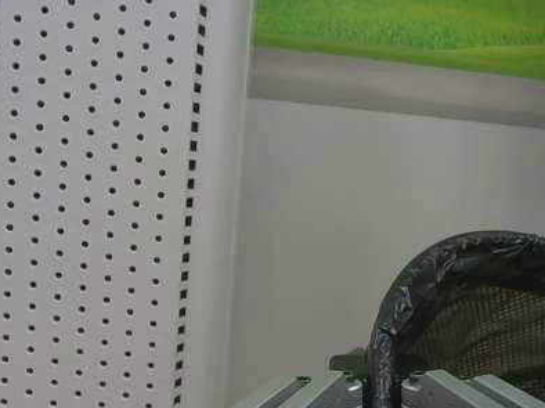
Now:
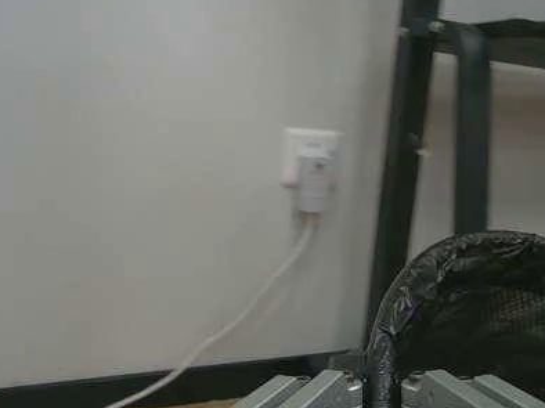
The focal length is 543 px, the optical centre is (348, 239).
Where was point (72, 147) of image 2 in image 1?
[355, 280]
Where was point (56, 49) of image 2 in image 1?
[352, 212]
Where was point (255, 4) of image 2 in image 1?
[491, 176]
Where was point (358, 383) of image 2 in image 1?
on the gripper
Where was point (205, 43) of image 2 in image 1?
[453, 205]
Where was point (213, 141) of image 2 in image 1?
hidden
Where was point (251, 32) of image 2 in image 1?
[487, 196]
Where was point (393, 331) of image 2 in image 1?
on the gripper
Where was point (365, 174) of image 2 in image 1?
out of view
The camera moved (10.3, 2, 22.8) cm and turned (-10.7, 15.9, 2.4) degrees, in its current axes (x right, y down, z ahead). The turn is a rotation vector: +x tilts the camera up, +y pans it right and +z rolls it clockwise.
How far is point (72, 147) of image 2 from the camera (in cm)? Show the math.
In image 1: (355, 280)
Lens distortion: small
Without the rotation = (355, 280) rotated by (10.7, -15.9, -2.4) degrees = (200, 180)
Disparity in x = 200 - 72 = 128 px
Pixels from centre = 200 - 348 = -148 px
Depth = (focal length * move right - pixels from centre * move ahead) / disparity = (543 * 10.3 - (-148) * 22.8) / 128 = (5592.9 - (-3374.4)) / 128 = 8967.3 / 128 = 70.1 cm
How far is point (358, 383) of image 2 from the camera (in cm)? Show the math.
In image 1: it moves with the camera, so can't triangulate
Estimated depth ~ 17.3 cm
